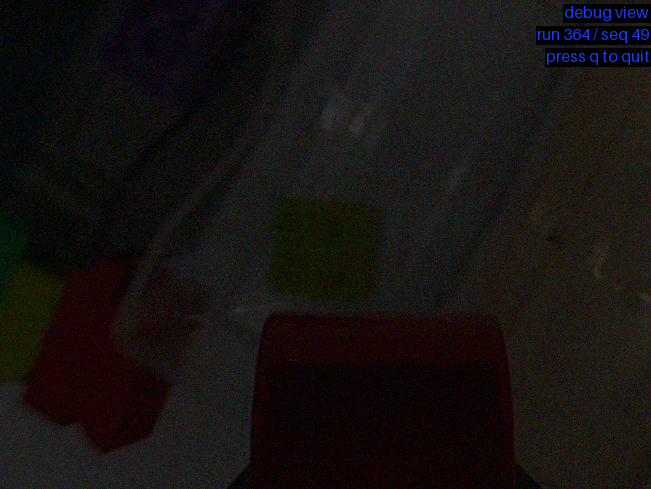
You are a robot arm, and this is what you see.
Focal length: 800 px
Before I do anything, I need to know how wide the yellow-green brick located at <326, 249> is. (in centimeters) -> 3.4
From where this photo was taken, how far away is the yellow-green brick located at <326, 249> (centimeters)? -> 25.6
